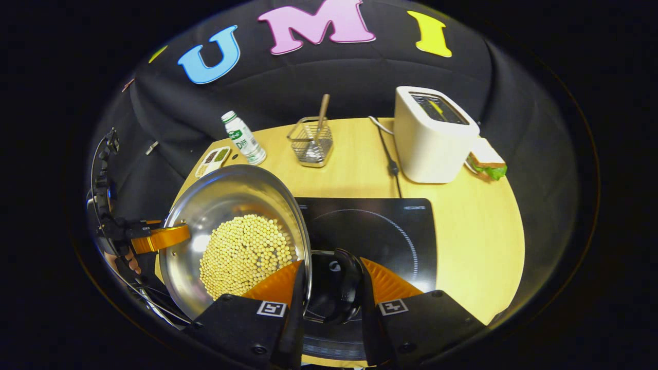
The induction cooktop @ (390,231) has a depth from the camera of 9.1 in.
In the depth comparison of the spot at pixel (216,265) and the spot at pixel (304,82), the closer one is the spot at pixel (216,265).
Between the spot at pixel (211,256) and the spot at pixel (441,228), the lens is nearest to the spot at pixel (211,256).
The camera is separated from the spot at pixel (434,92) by 10.1 in.
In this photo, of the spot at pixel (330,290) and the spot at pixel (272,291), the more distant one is the spot at pixel (330,290).
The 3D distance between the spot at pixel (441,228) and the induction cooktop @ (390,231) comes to 4.7 in.
